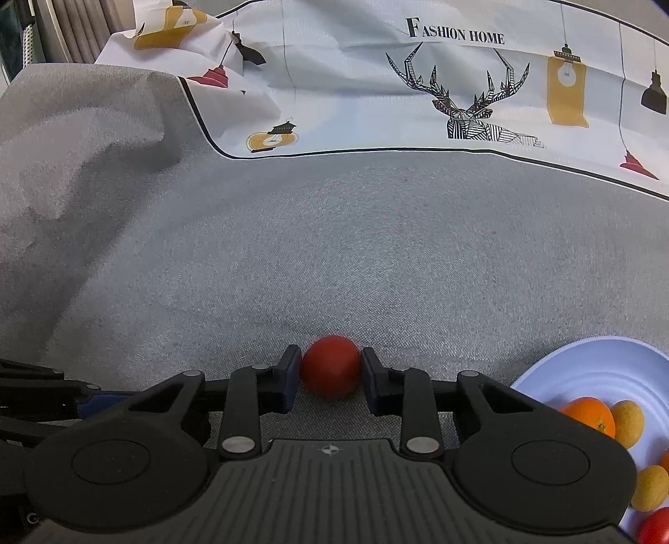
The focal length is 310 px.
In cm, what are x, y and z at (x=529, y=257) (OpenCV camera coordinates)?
(14.4, -1.8, 19.4)

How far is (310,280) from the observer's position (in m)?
0.211

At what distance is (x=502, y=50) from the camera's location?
0.270 meters

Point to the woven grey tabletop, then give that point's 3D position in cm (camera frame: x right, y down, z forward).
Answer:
[334, 251], at (0.1, -2.2, 22.5)

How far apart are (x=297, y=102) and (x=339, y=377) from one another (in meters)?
0.397

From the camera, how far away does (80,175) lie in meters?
0.182

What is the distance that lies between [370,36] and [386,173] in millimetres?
217

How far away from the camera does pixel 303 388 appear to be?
0.539ft

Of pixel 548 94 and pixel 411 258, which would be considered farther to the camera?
pixel 548 94

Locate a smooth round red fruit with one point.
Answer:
[330,367]

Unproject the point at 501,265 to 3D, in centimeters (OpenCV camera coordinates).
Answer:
(11.8, -1.1, 19.5)

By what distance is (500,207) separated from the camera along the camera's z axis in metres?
0.227

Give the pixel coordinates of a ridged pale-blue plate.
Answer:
(606, 369)

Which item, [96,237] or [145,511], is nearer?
[145,511]

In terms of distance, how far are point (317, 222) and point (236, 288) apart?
0.271 feet

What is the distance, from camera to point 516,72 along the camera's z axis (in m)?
0.284

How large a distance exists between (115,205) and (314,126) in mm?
260

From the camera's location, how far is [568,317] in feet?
0.527

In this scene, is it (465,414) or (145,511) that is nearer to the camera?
(145,511)

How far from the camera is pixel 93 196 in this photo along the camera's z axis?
0.202 m
